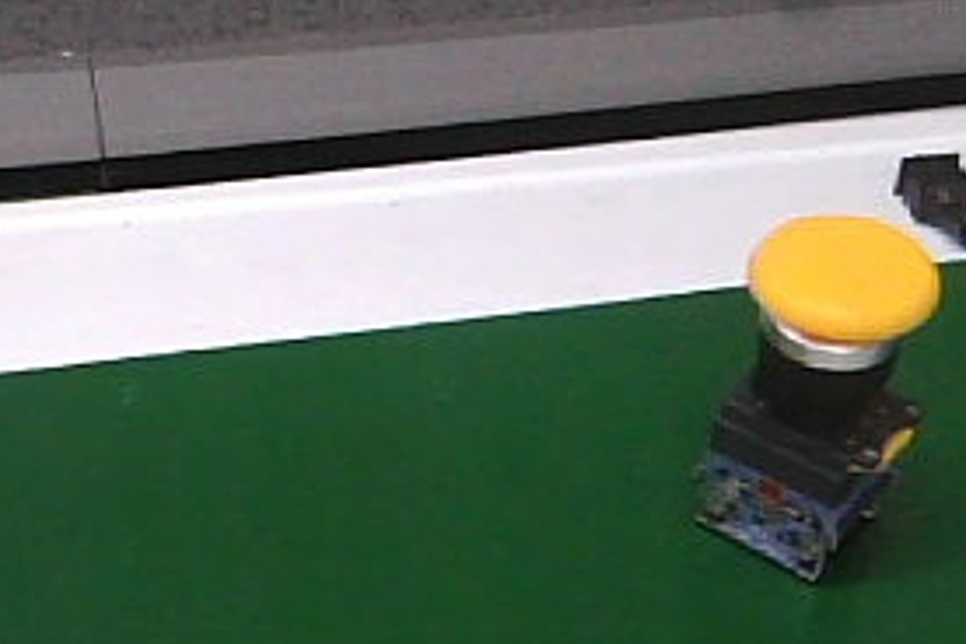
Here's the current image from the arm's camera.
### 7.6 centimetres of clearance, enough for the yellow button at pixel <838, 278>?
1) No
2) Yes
2)

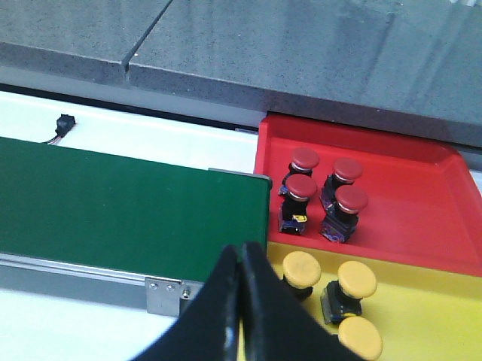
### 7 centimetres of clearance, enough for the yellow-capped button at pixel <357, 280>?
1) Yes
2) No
1)

